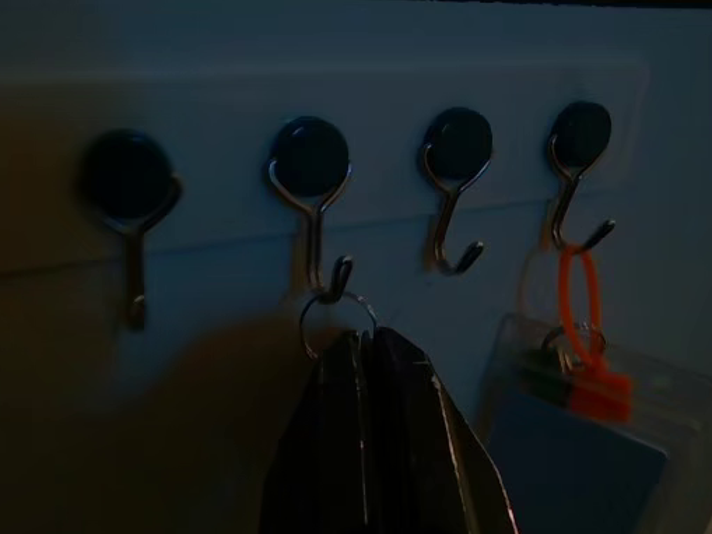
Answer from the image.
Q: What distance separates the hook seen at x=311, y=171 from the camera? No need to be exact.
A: 4 inches.
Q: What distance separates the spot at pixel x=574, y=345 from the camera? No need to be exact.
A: 6 inches.
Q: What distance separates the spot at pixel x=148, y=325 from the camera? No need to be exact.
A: 4 inches.
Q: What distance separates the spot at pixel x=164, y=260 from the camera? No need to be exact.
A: 4 inches.
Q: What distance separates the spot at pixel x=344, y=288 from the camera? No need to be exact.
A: 5 inches.
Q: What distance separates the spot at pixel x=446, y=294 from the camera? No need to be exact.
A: 5 inches.
